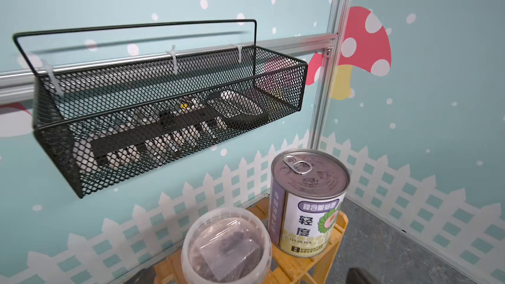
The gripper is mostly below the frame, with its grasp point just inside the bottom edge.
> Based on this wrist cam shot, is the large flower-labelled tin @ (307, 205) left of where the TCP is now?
no
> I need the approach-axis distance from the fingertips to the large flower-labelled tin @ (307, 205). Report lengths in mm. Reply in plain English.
For the fingertips to be even with the large flower-labelled tin @ (307, 205), the arm must advance 76 millimeters.
